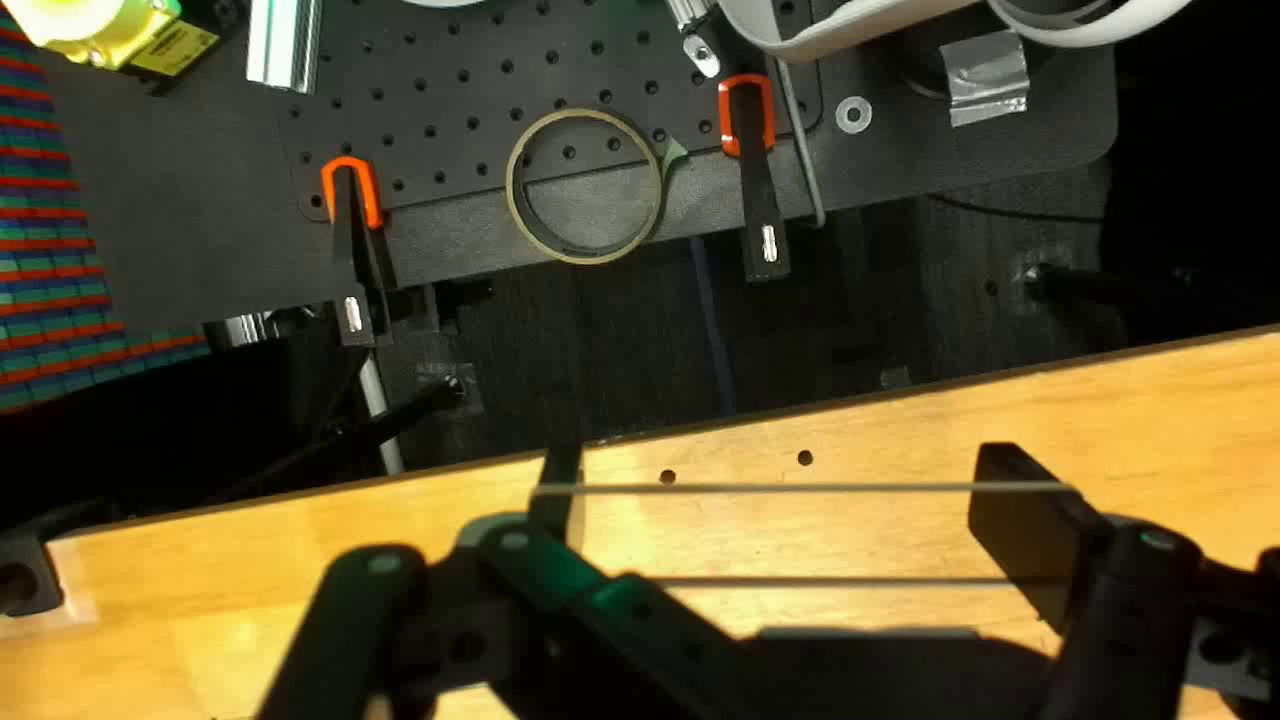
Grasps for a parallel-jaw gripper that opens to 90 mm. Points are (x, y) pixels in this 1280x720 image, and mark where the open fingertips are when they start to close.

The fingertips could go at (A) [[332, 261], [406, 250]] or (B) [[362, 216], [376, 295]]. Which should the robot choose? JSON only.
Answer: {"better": "A", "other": "too_narrow"}

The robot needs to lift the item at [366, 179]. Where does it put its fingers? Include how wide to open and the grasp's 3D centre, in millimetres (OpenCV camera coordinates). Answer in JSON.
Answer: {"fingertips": [[329, 259], [409, 246]], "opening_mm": 49, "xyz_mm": [-155, -63, 414]}

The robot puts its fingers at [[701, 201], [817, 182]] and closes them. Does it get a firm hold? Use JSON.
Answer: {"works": true}

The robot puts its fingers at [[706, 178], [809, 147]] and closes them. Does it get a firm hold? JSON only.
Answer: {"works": true}

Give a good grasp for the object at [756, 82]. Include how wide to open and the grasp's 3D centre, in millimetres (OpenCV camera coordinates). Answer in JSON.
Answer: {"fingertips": [[721, 182], [791, 173]], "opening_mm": 37, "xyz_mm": [59, -98, 384]}

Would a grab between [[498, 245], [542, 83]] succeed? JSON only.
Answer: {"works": false, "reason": "slips"}

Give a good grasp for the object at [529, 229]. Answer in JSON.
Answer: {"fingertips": [[574, 269], [603, 102]]}

